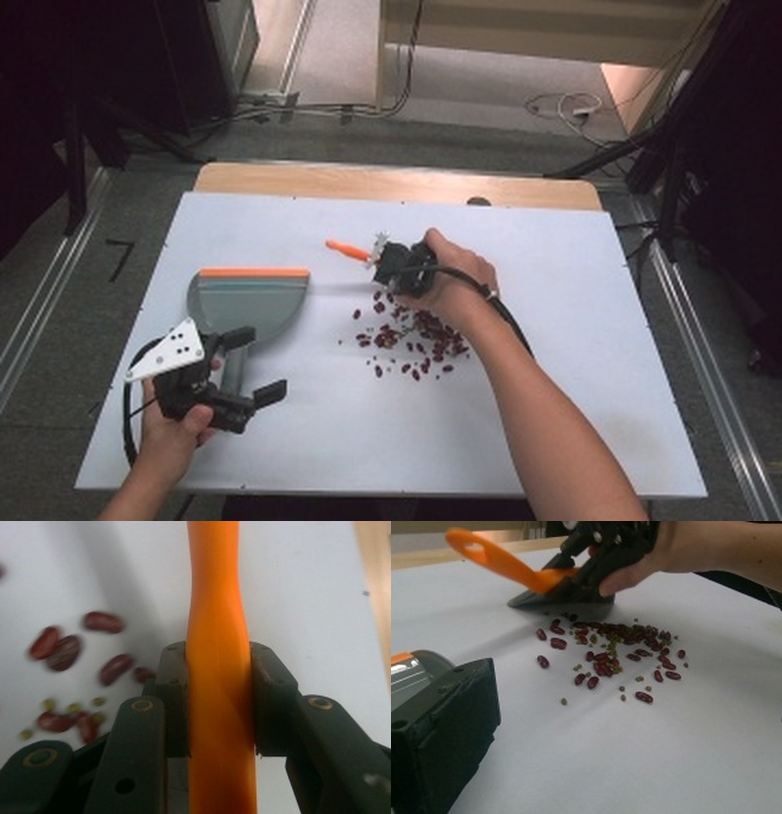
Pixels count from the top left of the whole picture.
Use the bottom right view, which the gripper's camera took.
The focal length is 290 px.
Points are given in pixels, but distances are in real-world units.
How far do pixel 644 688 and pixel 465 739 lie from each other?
0.221 meters

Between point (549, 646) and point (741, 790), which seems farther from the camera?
point (549, 646)

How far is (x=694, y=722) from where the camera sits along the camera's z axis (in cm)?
25.3

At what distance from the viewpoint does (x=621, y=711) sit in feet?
0.818

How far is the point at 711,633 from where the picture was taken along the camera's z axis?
39.8 centimetres

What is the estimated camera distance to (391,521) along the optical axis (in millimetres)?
1345

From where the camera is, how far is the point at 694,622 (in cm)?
41.7

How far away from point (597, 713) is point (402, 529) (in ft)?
5.177

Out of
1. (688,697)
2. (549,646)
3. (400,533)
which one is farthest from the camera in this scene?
(400,533)

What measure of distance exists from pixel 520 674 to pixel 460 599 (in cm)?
14.9

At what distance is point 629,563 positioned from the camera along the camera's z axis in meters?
0.262

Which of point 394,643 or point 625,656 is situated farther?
point 625,656

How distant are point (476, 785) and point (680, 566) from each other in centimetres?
25.3

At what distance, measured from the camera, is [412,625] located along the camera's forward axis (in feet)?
0.965

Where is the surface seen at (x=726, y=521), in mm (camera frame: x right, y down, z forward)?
(134, -140, 266)

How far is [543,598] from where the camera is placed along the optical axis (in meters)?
0.340

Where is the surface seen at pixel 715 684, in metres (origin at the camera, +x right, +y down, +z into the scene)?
(0.139, 0.018, 0.303)

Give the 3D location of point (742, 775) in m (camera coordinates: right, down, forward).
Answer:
(0.120, 0.083, 0.215)

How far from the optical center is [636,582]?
0.270 meters

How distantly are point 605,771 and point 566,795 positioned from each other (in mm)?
32

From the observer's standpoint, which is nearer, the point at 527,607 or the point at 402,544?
the point at 527,607

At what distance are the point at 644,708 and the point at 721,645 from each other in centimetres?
18.5

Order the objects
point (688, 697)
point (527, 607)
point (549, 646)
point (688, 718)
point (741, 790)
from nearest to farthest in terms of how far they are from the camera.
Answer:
1. point (741, 790)
2. point (688, 718)
3. point (688, 697)
4. point (549, 646)
5. point (527, 607)
